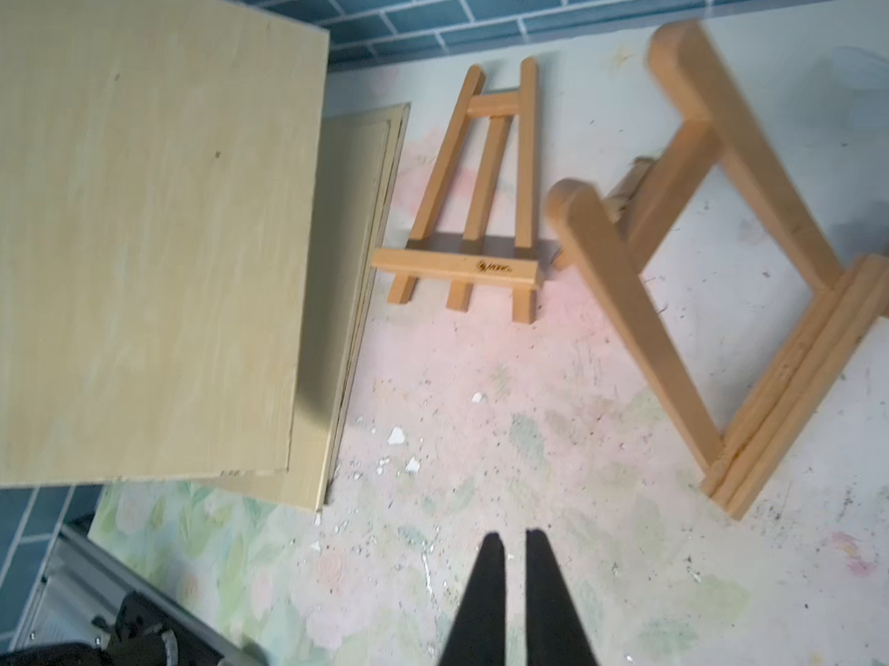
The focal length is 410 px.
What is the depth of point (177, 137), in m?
0.364
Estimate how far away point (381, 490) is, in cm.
43.5
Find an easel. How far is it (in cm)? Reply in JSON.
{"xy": [410, 262], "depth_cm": 43.3}
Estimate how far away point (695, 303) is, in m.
0.367
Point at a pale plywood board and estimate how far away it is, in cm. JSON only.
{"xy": [119, 103], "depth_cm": 34.7}
